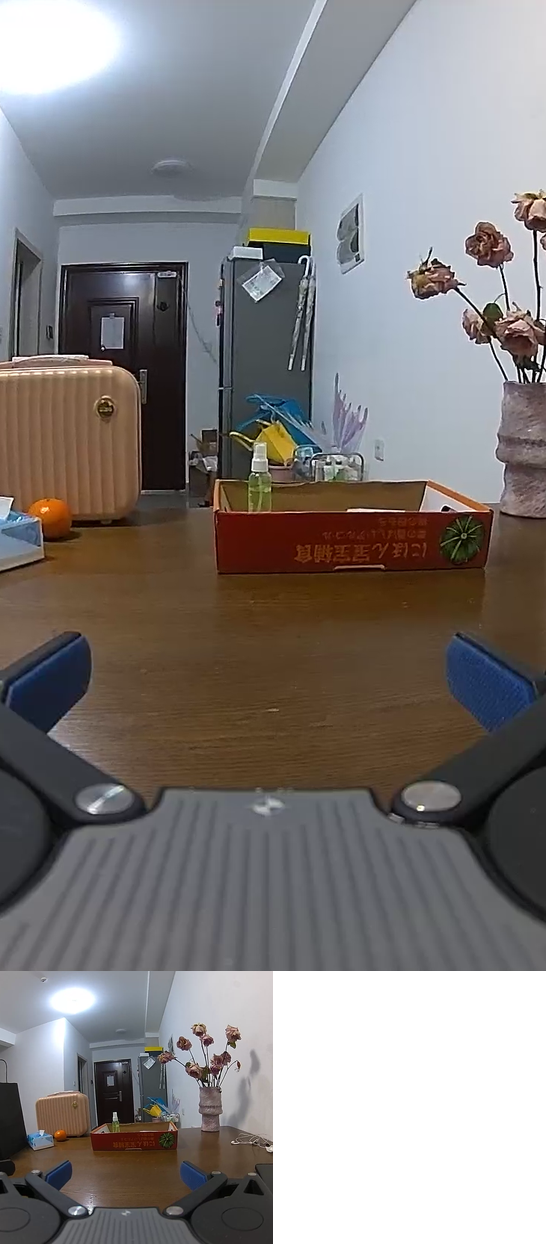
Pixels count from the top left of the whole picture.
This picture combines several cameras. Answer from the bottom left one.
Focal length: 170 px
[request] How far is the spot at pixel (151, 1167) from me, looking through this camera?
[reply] approx. 44.7 cm
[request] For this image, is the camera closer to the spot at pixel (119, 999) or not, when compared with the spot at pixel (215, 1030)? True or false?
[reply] false
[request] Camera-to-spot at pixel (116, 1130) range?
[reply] approx. 79.0 cm
